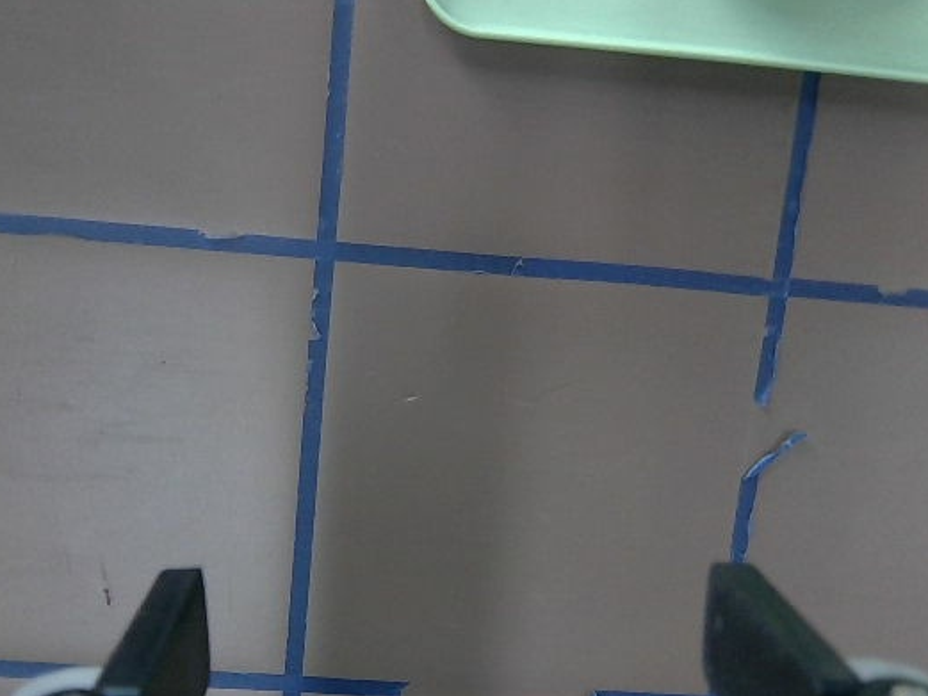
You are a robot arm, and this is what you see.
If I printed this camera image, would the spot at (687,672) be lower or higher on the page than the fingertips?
The spot at (687,672) is lower in the camera image.
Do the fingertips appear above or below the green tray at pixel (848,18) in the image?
In the image, the fingertips are below the green tray at pixel (848,18).
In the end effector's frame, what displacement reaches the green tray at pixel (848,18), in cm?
Travel 21.1 cm to the right, 16.8 cm up and 30.4 cm forward.
